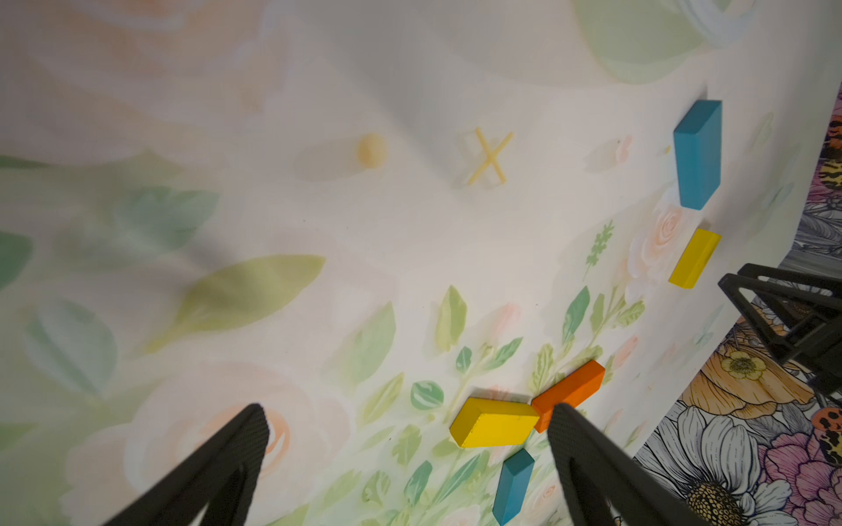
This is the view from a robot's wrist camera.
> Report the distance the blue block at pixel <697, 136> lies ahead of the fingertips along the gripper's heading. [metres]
0.160 m more.
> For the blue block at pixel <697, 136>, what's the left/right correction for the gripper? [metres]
My estimate is 0.203 m to the right.
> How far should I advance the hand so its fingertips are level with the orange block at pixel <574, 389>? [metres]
0.129 m or so.
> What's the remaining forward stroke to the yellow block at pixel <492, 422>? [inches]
Roughly 3.2 in.
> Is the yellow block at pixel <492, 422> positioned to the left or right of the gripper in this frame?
That's right.
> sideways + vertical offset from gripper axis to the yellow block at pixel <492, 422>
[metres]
Move the gripper 0.059 m to the right and 0.115 m down.
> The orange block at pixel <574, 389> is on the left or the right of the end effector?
Easy: right.
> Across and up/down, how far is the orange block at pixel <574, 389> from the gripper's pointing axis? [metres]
The sideways and vertical offset from the gripper's axis to the orange block at pixel <574, 389> is 0.151 m to the right and 0.141 m down.
